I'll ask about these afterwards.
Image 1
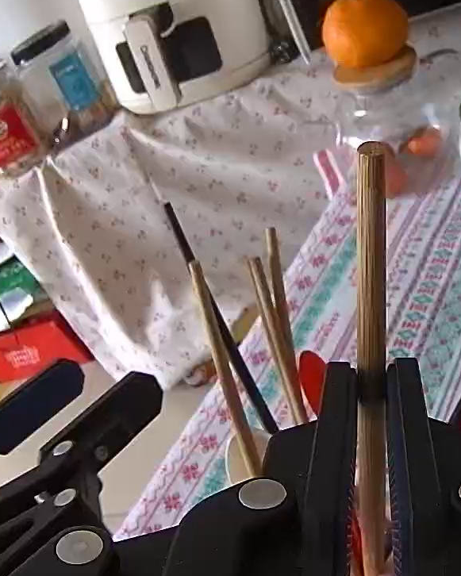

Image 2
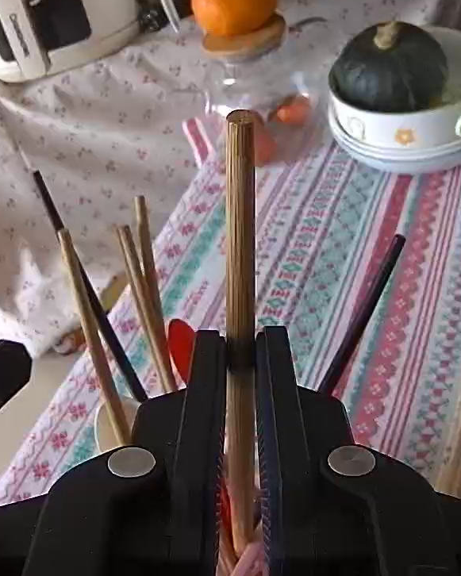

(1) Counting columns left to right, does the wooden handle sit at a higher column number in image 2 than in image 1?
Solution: no
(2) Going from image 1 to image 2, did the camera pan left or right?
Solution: right
